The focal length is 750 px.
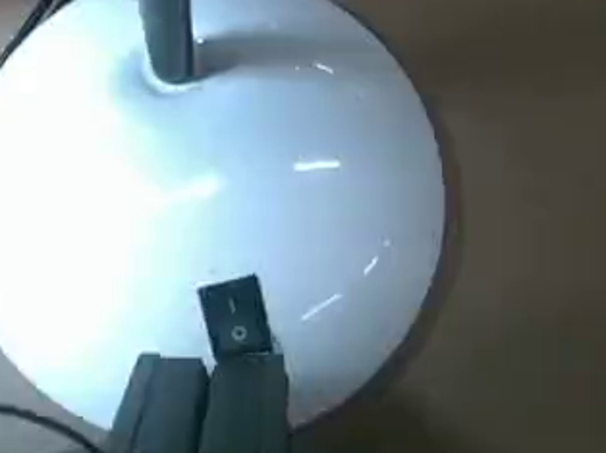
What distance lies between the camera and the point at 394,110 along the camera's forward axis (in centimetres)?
22.0

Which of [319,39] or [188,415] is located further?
[319,39]

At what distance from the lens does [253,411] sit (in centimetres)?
12.7

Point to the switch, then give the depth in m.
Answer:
(236, 317), 0.187 m

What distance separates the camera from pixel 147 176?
0.677 ft

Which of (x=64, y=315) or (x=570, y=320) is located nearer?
(x=64, y=315)

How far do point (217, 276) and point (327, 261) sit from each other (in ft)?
0.101

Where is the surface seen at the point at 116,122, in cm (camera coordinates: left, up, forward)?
(5.3, 3.0, 20.7)

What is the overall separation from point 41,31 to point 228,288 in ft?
0.314

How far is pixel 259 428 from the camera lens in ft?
0.399

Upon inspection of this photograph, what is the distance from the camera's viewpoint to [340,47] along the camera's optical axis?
22.0 cm

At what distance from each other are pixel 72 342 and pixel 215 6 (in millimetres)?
104

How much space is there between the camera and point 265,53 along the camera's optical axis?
0.214 metres

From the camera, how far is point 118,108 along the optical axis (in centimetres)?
20.7

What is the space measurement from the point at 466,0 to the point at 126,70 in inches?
4.33

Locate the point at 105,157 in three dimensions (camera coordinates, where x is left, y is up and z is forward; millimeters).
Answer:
(56, 20, 206)

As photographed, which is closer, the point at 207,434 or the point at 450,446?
the point at 207,434

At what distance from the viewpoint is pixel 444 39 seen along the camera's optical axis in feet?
0.768
